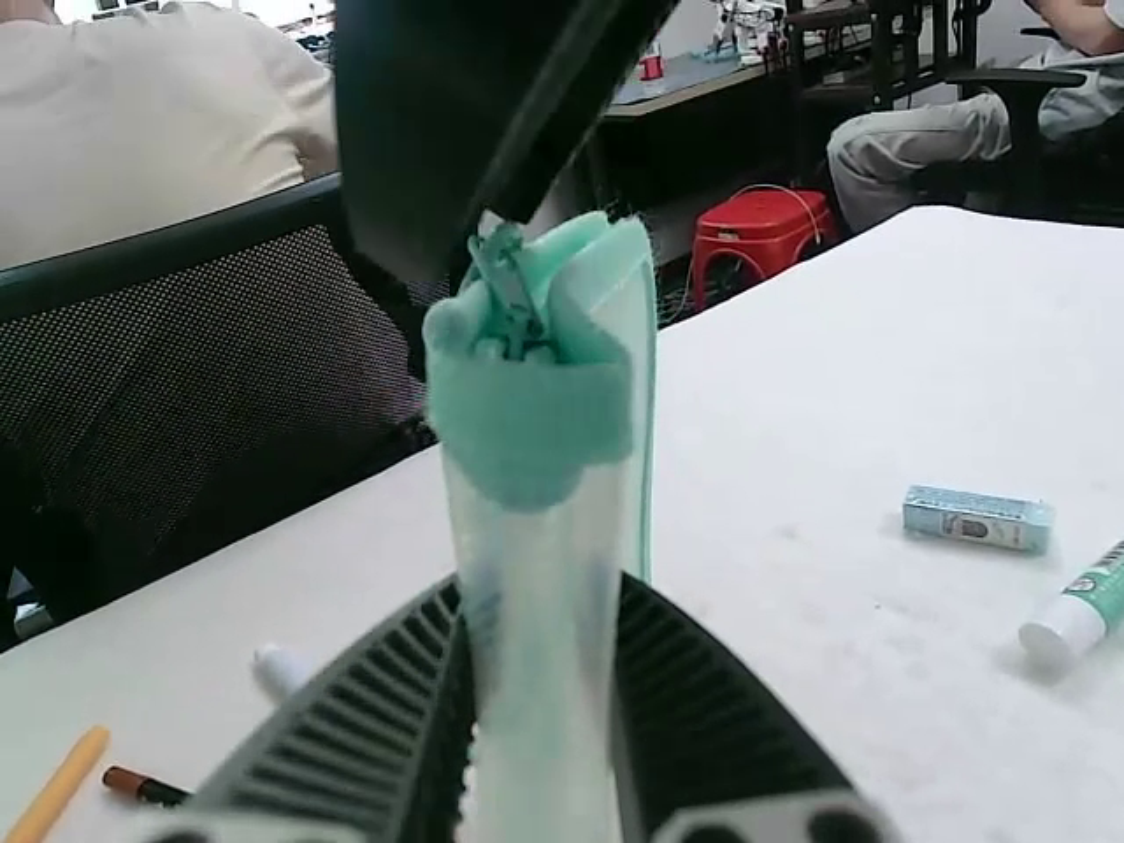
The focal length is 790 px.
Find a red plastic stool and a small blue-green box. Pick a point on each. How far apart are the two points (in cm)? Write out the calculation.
Red plastic stool: at (756, 237), depth ≈ 196.9 cm
Small blue-green box: at (1005, 522), depth ≈ 33.0 cm
Difference across the image ≈ 58.6 cm
Depth difference = 196.9 - 33.0 = 163.9 cm
Distance = √(difference across the image² + depth difference²) = √(58.6² + 163.9²) = 174.1 cm
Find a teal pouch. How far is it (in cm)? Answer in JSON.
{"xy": [545, 431], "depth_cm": 10.5}
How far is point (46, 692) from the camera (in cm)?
41.7
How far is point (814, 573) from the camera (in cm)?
34.6
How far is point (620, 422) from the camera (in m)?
0.107
